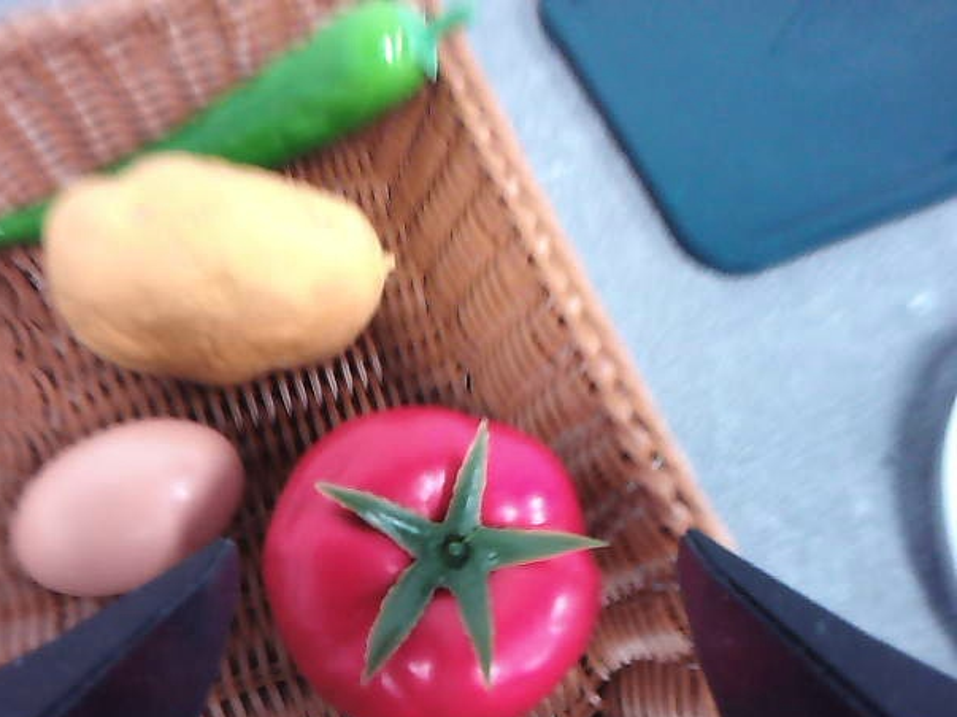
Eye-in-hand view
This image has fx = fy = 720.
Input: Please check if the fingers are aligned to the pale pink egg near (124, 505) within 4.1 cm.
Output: no
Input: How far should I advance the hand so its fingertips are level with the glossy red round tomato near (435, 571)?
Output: 2.5 cm
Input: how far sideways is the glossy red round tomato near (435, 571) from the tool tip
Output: 0.6 cm to the left
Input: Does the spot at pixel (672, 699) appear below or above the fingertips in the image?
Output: below
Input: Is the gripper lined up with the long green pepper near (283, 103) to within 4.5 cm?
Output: no
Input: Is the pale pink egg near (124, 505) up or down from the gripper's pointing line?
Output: down
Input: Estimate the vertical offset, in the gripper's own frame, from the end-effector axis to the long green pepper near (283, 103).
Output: 7.3 cm up
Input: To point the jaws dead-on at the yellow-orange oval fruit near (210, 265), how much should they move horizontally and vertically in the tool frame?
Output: 6.8 cm to the left / 3.3 cm up
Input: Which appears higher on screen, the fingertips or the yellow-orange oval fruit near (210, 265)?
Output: the yellow-orange oval fruit near (210, 265)
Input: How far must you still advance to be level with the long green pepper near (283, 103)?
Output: 13.9 cm
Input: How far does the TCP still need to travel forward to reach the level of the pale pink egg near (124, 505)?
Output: 6.0 cm
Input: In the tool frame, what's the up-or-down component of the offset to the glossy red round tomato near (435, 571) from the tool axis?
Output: 2.1 cm down
